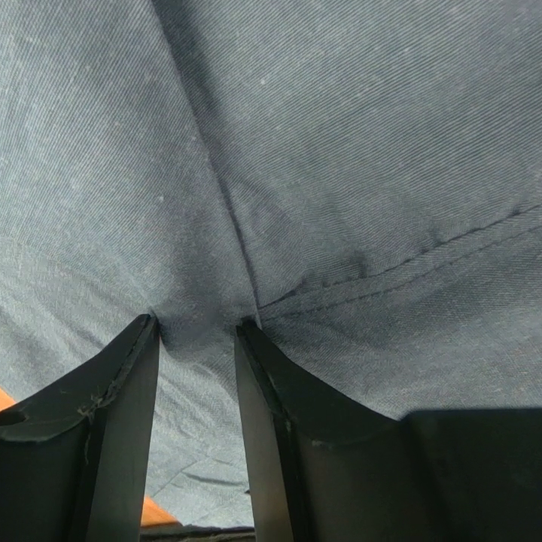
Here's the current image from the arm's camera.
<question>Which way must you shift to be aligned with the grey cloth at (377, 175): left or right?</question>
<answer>right</answer>
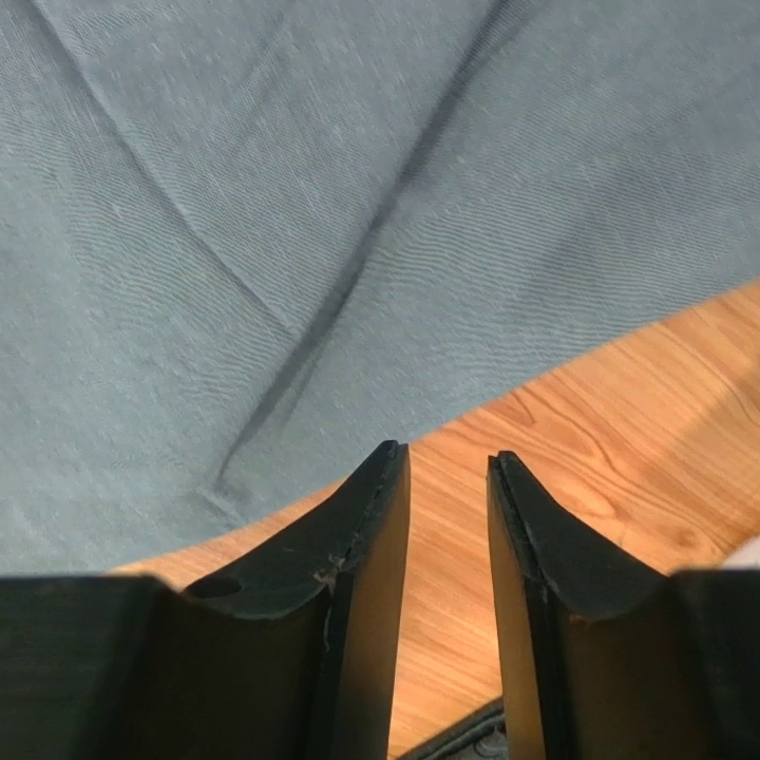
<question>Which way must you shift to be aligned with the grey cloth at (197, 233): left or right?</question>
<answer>left</answer>
